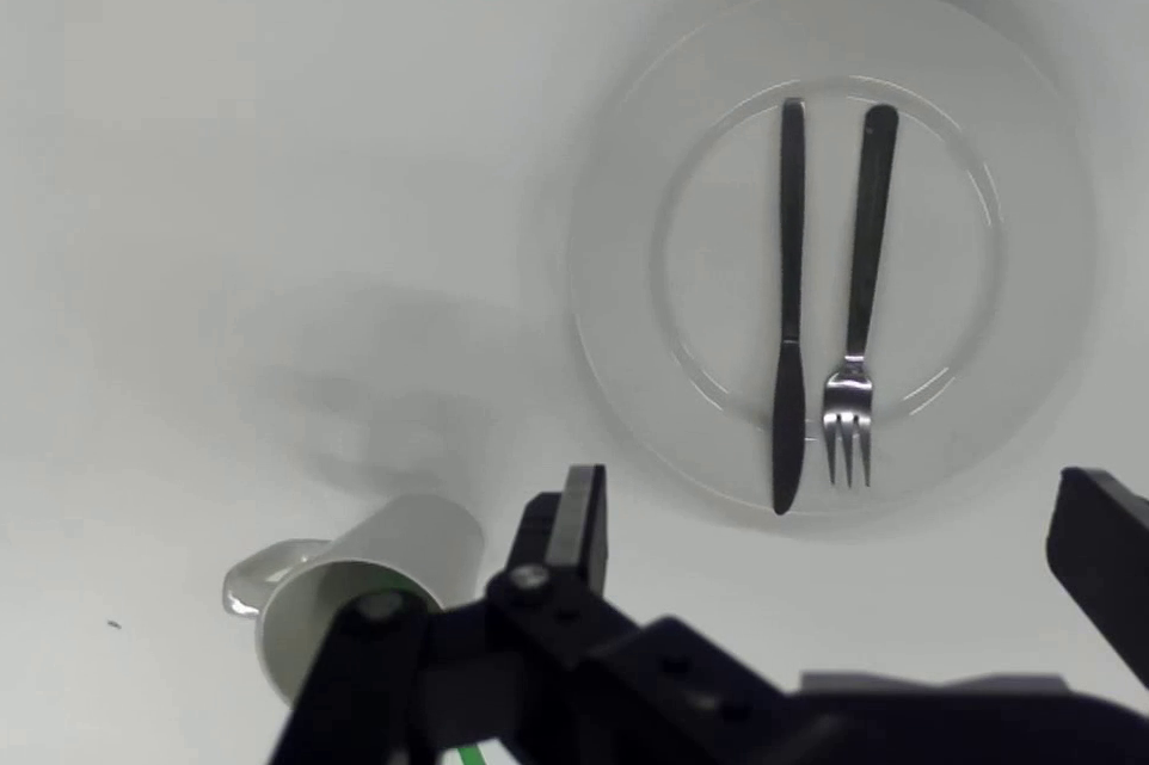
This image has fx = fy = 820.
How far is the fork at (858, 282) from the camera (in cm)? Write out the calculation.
Real size ≈ 18.3 cm
Edges: (844, 472), (872, 107)
Apparent size = √((872 - 844)² + (472 - 107)²) = 366 px
Distance from the camera = focal length × real size / apparent size = 820 × 18.3 / 366 = 41.0 cm
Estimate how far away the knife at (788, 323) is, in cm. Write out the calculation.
Real size ≈ 20.3 cm
Edges: (788, 99), (788, 509)
Apparent size = 509 - 99 = 410 px
Distance from the camera = focal length × real size / apparent size = 820 × 20.3 / 410 = 40.6 cm
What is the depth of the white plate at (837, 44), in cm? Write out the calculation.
Real size ≈ 25.4 cm
Edges: (582, 341), (1078, 155)
Apparent size = √((1078 - 582)² + (341 - 155)²) = 530 px
Distance from the camera = focal length × real size / apparent size = 820 × 25.4 / 530 = 39.3 cm
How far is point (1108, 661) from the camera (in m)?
0.471
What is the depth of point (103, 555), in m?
0.455
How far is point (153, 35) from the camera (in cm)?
39.2
